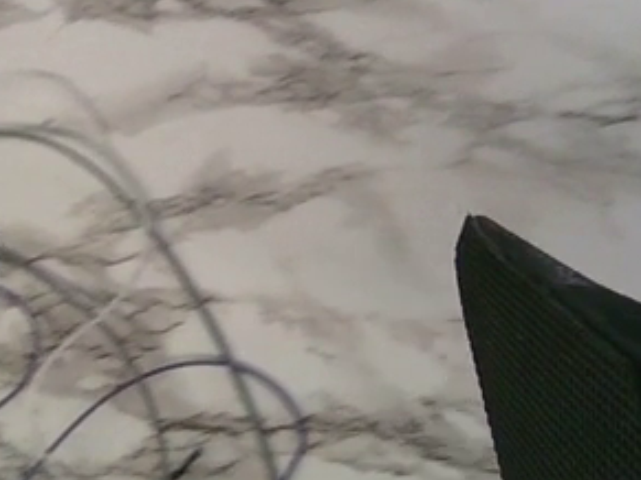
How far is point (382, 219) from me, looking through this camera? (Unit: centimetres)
35.7 centimetres.

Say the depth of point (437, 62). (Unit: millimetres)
385 millimetres.

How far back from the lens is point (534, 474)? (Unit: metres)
0.121 metres.

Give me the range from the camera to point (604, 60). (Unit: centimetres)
37.7 centimetres.

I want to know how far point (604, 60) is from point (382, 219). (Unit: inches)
4.7 inches.

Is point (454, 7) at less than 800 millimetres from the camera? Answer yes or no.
Yes.

